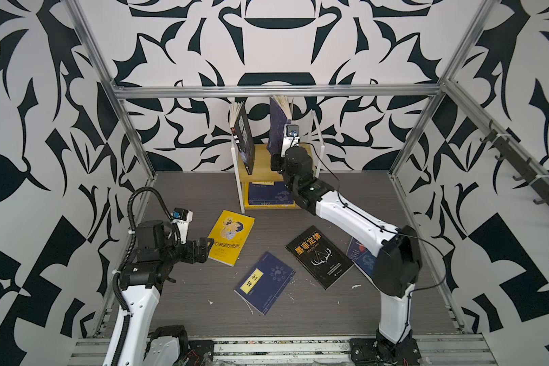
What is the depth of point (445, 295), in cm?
91.6
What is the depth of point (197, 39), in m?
0.837
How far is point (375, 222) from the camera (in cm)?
54.7
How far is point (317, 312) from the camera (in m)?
0.837
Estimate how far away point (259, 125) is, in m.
1.082
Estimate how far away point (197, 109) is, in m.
1.030
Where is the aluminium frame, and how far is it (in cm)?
(123, 92), 95.1 cm
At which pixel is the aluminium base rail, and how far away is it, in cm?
(460, 352), 77.4 cm
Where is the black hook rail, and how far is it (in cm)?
(508, 151), 66.4 cm
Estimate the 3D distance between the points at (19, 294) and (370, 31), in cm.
120.6
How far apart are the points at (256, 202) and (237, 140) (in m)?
0.316
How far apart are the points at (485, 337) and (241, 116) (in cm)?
103.0
